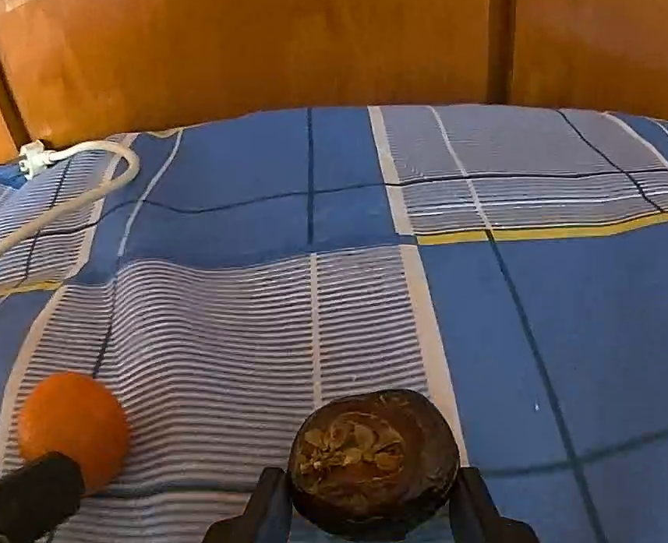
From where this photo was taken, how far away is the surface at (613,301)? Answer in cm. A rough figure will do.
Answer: around 16 cm
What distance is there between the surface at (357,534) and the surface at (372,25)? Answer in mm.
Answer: around 315 mm
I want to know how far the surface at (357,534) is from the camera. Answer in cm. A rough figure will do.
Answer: around 10 cm
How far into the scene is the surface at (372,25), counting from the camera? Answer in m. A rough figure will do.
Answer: around 0.31 m
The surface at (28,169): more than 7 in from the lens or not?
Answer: yes
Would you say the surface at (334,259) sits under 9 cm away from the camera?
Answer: no
